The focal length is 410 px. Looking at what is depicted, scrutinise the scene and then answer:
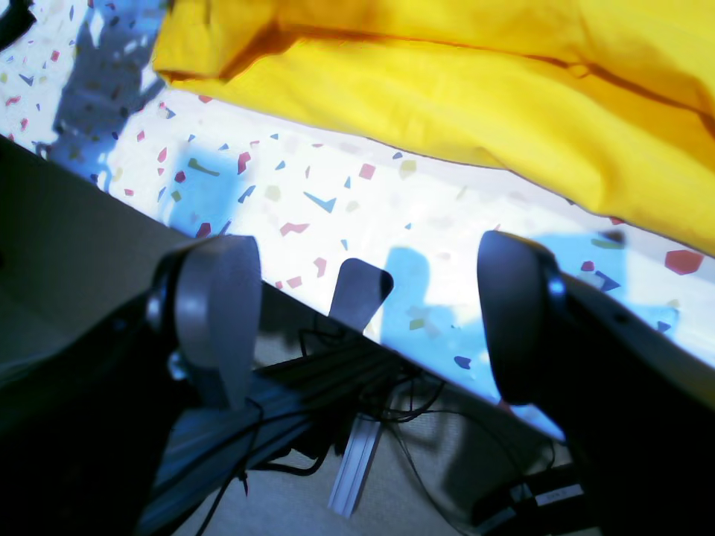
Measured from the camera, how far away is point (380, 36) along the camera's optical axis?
255mm

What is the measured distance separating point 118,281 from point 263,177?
1.53 metres

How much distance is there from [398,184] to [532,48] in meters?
0.10

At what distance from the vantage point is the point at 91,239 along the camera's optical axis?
161.8cm

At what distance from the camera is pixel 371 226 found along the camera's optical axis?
254 millimetres

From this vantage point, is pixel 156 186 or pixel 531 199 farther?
pixel 156 186

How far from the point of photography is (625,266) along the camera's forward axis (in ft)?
0.67

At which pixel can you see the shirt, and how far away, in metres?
(519,97), 0.221 metres

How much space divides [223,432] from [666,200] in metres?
0.32

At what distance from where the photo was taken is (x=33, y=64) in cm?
38.1

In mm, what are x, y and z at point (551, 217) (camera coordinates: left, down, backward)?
(-105, -28, -220)

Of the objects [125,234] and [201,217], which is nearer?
[201,217]

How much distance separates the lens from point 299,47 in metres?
0.27

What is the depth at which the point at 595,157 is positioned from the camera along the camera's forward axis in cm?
20.2

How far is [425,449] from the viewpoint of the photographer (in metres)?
1.01

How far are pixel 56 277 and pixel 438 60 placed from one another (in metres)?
1.91

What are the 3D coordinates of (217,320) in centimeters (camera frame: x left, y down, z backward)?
(2.8, 1.0, -8.1)

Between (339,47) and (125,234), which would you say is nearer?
(339,47)
